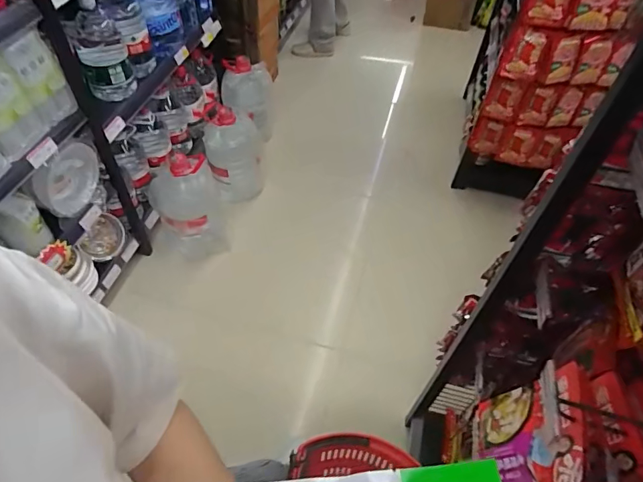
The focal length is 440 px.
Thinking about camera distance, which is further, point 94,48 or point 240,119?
point 240,119

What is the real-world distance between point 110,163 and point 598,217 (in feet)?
4.782

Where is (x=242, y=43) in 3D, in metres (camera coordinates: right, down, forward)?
(-0.405, -0.992, 2.178)

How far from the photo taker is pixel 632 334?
627mm

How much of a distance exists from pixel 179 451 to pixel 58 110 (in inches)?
46.25

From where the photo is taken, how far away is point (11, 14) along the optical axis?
1.009 meters

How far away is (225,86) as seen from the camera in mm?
2093

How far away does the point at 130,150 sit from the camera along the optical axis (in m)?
1.786

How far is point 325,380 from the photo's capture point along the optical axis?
1737 millimetres

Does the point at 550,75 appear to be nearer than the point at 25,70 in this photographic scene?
No

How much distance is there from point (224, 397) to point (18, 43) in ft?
4.424

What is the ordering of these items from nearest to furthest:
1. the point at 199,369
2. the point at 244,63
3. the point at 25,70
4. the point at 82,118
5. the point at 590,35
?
1. the point at 25,70
2. the point at 82,118
3. the point at 590,35
4. the point at 199,369
5. the point at 244,63

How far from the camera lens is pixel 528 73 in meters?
1.581

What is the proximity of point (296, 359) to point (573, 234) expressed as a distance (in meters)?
1.273

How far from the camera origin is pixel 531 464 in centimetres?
65.3

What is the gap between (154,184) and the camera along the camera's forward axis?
1.643 m

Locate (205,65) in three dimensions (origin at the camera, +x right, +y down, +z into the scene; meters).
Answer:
(-0.573, -0.860, 2.114)

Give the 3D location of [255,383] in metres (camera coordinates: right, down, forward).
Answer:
(-0.270, 0.573, 1.745)

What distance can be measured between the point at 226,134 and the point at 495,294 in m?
1.339

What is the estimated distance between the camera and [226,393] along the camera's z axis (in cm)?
171.3

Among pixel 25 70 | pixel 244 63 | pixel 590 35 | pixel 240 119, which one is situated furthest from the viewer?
pixel 244 63

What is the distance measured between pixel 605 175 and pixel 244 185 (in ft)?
5.031
